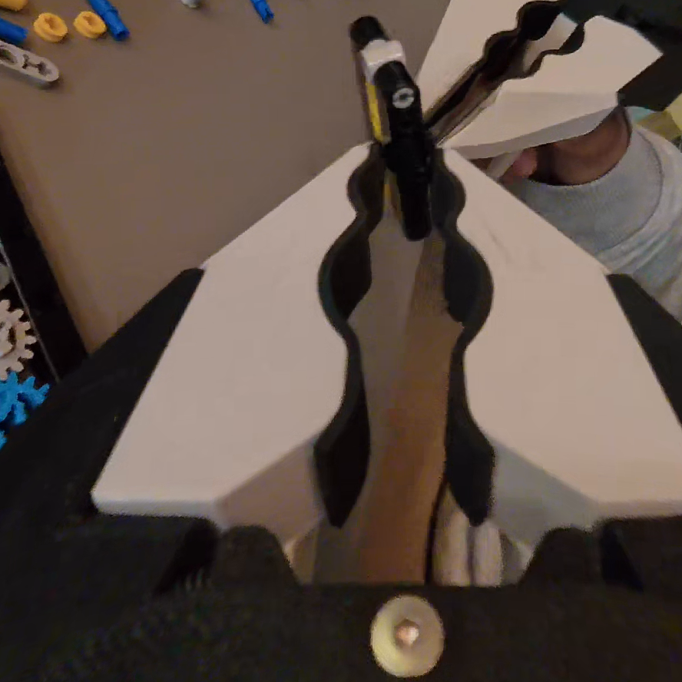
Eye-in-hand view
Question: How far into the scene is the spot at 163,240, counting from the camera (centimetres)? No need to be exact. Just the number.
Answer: 17

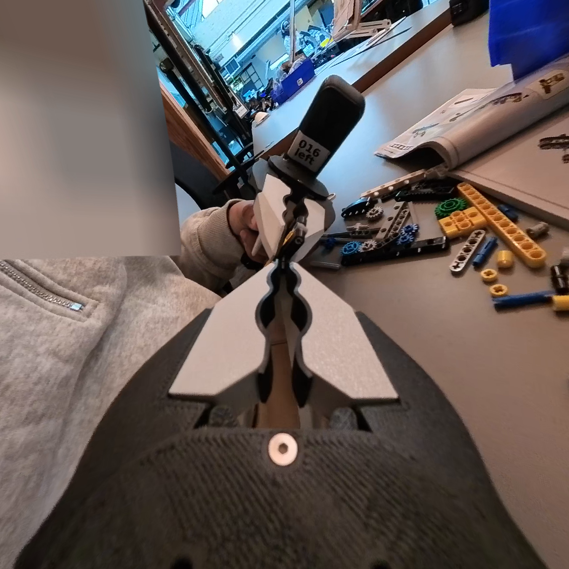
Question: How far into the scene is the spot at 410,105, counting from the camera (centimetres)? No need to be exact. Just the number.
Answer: 40

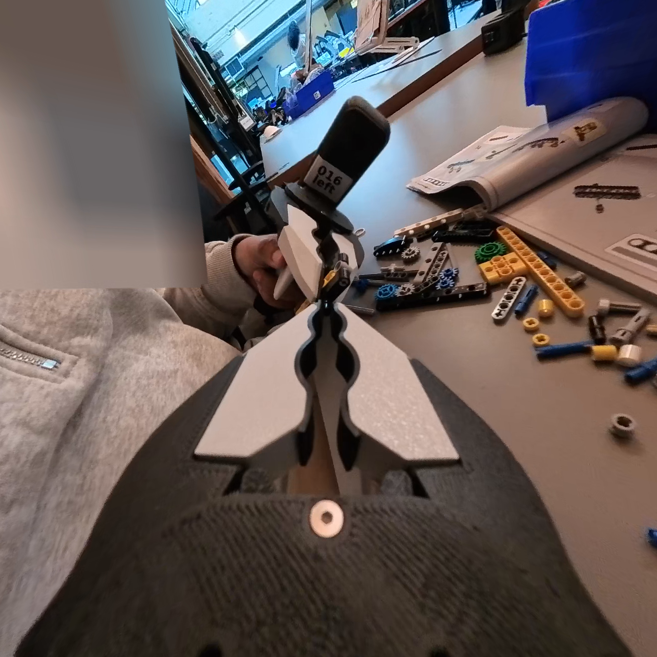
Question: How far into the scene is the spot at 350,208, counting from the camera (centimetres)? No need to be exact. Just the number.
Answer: 43

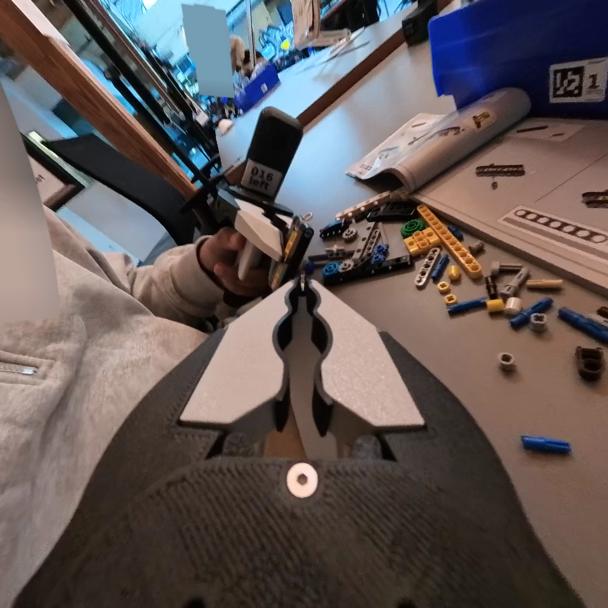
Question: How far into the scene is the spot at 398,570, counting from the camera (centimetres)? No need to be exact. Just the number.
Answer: 4

